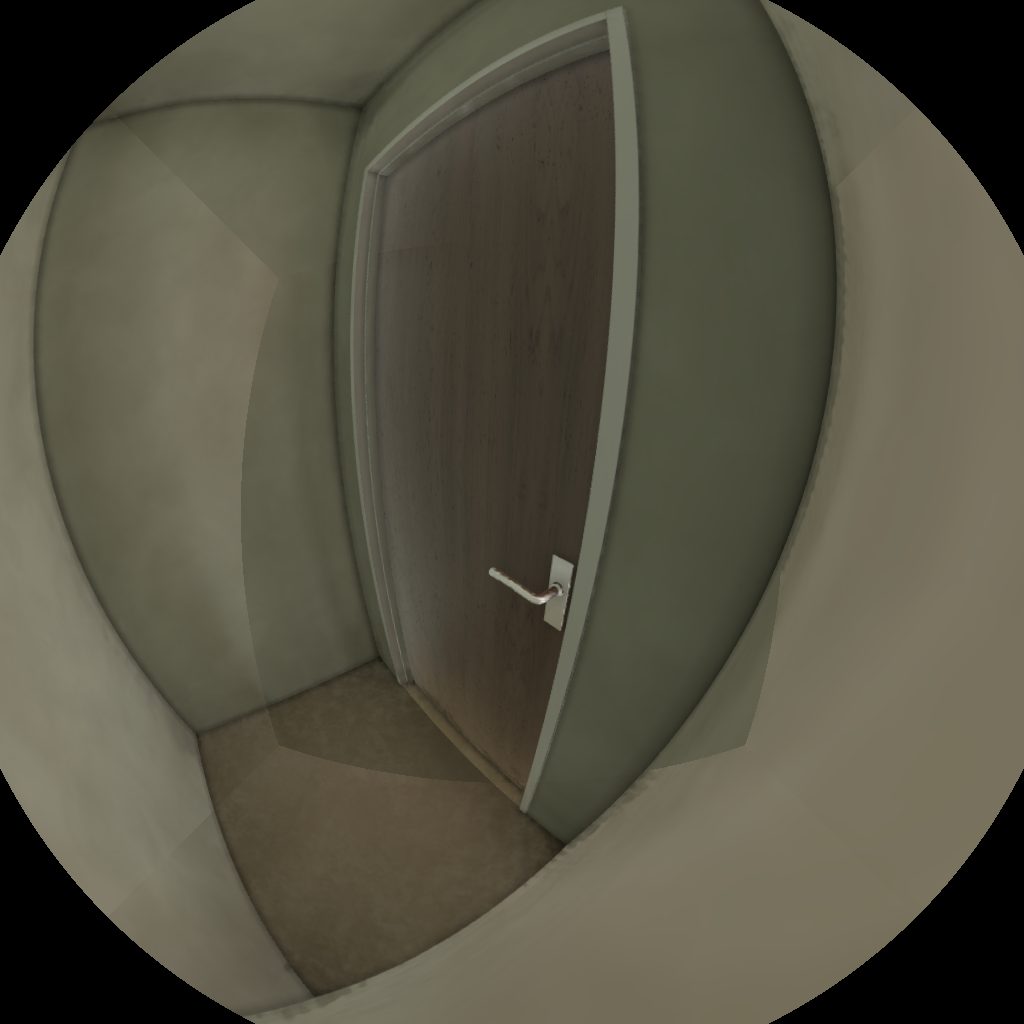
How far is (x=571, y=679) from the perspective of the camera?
539 millimetres

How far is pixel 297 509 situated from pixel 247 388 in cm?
46.5

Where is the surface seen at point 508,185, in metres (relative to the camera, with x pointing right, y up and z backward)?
(-0.006, 0.555, -0.400)

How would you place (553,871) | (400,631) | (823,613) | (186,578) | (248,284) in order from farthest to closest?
1. (400,631)
2. (186,578)
3. (248,284)
4. (553,871)
5. (823,613)

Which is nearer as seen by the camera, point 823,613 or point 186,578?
point 823,613

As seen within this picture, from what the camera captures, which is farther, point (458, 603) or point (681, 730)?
point (458, 603)

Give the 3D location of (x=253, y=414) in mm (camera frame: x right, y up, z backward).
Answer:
(-822, 310, -853)

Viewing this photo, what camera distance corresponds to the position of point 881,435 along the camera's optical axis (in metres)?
0.056

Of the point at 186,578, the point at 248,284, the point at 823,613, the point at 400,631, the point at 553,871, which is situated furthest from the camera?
the point at 400,631

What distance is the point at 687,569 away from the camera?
0.344m

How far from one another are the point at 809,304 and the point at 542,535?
50.0cm

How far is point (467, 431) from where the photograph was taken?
0.652 meters

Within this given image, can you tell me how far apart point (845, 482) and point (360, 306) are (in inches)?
41.43

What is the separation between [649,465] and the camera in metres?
0.348

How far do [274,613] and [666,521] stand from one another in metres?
1.400

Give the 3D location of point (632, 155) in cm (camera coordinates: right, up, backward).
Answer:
(13.2, 39.2, -21.6)

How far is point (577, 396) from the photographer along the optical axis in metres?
0.455

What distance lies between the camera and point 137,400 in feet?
1.765

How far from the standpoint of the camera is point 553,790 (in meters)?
0.715

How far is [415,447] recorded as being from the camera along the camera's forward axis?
81.7 centimetres

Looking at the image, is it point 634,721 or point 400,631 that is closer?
point 634,721

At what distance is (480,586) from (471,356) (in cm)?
48.9

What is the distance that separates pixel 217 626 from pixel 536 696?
1.195m
